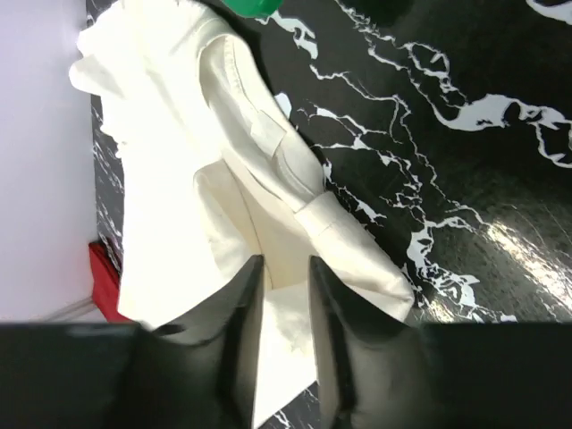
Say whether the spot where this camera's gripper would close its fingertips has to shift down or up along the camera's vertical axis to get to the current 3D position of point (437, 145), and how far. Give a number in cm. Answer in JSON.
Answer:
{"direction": "up", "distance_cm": 5.7}

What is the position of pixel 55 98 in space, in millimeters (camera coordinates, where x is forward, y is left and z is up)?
(509, 344, 176)

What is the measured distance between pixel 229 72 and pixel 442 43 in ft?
0.54

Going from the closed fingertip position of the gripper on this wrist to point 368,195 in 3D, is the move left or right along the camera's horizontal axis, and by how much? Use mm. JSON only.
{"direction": "right", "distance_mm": 52}

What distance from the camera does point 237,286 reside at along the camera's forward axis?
10.8 cm

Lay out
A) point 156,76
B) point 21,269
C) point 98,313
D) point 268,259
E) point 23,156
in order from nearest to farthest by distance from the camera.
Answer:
point 268,259
point 156,76
point 23,156
point 21,269
point 98,313

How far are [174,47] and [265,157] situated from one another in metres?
0.15

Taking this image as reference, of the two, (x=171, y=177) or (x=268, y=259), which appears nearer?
(x=268, y=259)

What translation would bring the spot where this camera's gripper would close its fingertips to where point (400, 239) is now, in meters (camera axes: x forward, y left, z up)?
(0.065, -0.070, 0.006)

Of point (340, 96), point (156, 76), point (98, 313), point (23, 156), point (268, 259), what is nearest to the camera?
point (340, 96)

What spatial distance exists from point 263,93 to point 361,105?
0.08 metres

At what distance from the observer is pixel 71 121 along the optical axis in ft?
1.81

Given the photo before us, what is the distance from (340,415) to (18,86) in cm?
58.4

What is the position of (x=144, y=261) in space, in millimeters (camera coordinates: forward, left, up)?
(590, 246, -73)

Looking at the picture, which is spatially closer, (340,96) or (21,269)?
(340,96)

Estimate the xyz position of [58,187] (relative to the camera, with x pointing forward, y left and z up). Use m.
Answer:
(0.626, 0.417, 0.056)

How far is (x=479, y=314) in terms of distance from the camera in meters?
0.19

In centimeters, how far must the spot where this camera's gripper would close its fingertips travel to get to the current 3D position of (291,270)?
15.2

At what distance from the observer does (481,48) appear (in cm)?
15.3

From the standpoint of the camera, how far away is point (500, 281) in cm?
17.8

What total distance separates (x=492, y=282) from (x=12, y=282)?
0.88 m

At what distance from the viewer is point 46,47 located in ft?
1.49

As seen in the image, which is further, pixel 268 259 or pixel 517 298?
pixel 268 259

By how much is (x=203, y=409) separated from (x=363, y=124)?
0.18 m

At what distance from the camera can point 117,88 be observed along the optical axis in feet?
1.42

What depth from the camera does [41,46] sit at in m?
0.45

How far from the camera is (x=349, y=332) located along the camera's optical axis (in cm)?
7.2
